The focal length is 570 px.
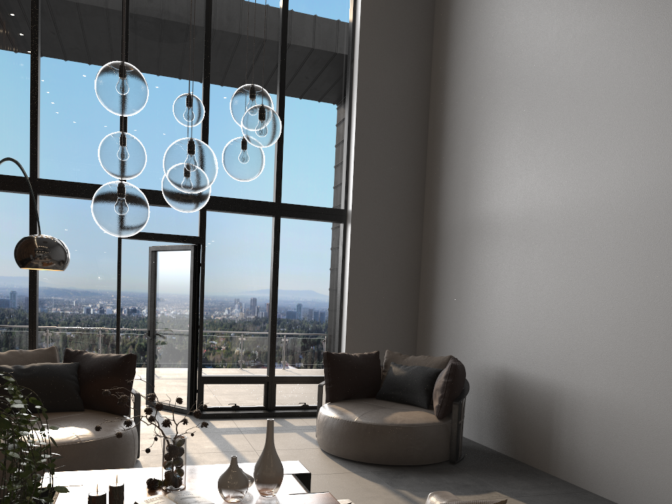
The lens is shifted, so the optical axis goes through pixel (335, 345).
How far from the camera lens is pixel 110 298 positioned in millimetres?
6323

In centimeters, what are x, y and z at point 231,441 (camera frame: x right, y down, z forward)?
(-101, 92, 552)

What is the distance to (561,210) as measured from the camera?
189 inches

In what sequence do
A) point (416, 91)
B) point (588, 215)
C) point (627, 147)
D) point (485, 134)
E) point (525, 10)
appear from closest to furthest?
point (627, 147) < point (588, 215) < point (525, 10) < point (485, 134) < point (416, 91)

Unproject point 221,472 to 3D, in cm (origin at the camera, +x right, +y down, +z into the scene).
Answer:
(-66, 73, 332)

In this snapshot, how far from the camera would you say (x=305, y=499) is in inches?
115

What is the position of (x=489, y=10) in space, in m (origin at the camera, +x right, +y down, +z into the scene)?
(1.57, -3.42, 5.87)

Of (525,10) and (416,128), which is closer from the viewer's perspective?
(525,10)

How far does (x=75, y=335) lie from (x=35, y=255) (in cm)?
292

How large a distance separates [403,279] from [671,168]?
3.62 meters

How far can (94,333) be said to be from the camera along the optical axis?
6302mm

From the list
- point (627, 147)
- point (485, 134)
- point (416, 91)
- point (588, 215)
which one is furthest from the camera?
point (416, 91)

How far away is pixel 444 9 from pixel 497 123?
2.06m

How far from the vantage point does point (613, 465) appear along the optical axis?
4224 millimetres

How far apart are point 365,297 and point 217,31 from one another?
344cm

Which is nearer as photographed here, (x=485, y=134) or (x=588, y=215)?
(x=588, y=215)

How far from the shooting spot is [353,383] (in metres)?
5.73

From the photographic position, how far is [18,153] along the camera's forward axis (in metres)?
5.93

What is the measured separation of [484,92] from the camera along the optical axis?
19.4 ft

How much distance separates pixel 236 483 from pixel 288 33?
5832mm

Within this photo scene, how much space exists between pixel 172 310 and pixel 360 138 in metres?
3.02

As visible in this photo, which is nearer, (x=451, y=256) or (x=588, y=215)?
(x=588, y=215)

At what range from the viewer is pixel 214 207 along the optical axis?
6.50m
